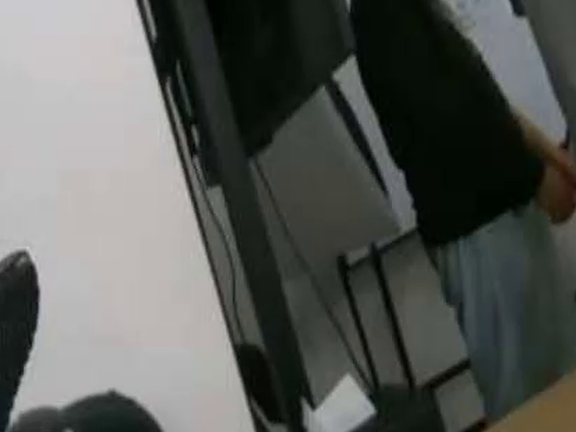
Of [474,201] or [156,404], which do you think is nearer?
[156,404]

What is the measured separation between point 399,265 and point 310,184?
3.114 ft

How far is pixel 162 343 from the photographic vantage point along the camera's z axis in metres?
0.801

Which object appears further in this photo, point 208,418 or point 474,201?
point 474,201

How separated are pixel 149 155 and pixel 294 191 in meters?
1.178

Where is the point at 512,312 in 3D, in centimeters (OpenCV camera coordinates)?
(57.1, 18.7, 173.9)

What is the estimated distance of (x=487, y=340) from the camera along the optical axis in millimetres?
1781

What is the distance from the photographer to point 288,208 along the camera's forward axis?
201.3cm

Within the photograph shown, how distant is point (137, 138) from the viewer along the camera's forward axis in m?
0.807

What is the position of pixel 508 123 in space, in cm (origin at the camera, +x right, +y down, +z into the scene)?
(56.3, -17.6, 173.7)

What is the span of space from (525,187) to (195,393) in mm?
1190

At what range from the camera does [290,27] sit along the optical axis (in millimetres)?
875

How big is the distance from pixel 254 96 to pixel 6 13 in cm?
37.2

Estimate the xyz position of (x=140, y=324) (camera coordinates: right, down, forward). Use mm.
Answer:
(-175, 97, 795)

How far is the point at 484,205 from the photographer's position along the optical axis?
173.5 cm

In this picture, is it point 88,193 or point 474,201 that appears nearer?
point 88,193

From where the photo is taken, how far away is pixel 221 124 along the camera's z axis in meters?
0.964

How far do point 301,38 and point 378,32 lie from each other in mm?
997

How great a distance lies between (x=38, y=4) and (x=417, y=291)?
220.9 cm

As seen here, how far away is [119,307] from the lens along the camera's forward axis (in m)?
0.790

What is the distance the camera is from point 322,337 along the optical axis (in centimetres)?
284.7
